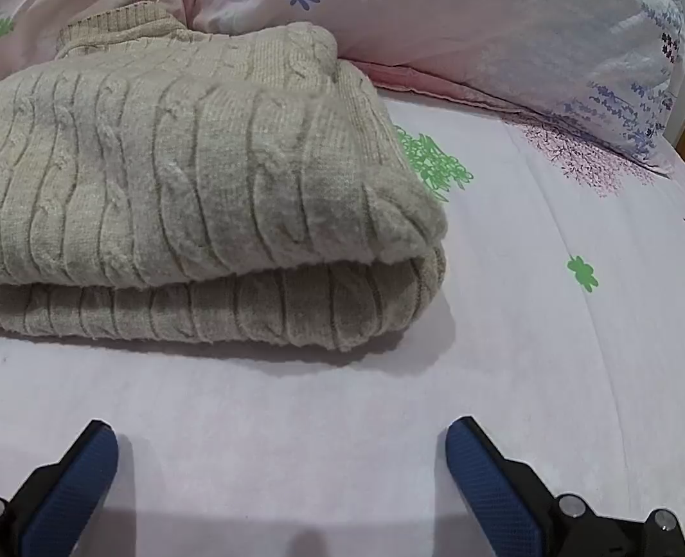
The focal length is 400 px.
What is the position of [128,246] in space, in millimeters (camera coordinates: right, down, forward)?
(-59, -10, 97)

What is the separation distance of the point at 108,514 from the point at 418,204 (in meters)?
0.123

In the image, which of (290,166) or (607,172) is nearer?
(290,166)

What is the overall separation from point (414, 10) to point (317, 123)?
0.193 m

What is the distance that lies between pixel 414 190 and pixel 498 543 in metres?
0.088

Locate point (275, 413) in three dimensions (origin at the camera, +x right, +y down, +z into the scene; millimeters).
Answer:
(-20, 42, 115)

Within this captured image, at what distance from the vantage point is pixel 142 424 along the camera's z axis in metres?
0.107

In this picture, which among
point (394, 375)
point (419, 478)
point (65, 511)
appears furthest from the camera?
point (394, 375)

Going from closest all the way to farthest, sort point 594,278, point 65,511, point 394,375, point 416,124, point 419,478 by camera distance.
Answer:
point 65,511 < point 419,478 < point 394,375 < point 594,278 < point 416,124

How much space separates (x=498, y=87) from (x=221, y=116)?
24.3 centimetres

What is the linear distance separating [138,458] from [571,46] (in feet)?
1.128

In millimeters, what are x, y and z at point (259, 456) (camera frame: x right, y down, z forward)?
(-24, 53, 107)

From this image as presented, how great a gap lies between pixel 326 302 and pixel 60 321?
3.67 inches

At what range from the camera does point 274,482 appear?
0.336 ft

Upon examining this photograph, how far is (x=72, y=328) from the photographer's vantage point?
11.3cm

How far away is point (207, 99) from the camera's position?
3.64 inches

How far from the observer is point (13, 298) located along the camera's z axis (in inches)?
4.26

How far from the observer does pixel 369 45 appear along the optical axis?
238 mm

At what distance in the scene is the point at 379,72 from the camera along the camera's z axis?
248 millimetres

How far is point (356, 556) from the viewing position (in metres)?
0.092

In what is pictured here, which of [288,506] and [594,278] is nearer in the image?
[288,506]

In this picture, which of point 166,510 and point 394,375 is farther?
point 394,375

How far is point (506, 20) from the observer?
0.689 ft
